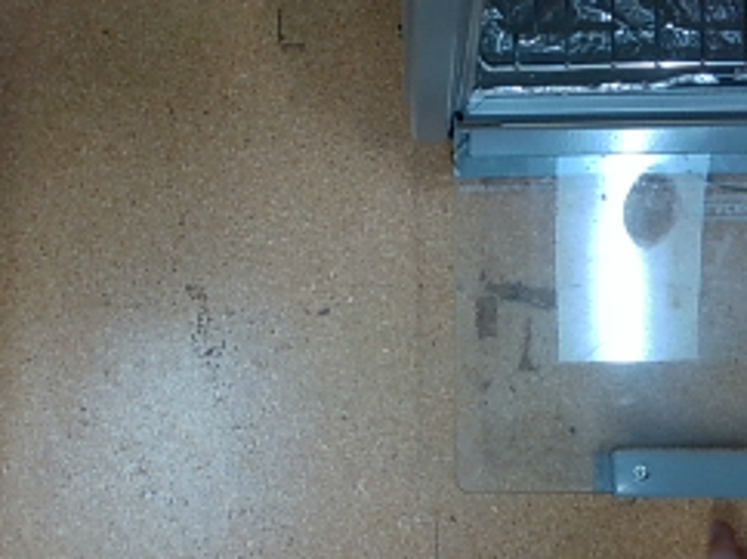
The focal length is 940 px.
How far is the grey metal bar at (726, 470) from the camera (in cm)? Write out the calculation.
True span ~ 2.2 cm
Edges: (726, 449), (726, 495)
Span in pixels = 495 - 449 = 46 px
Depth = focal length * true span / span in pixels = 940 * 2.2 / 46 = 45.0 cm
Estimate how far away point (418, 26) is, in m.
0.336
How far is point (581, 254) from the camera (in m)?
0.516
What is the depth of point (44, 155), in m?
0.522
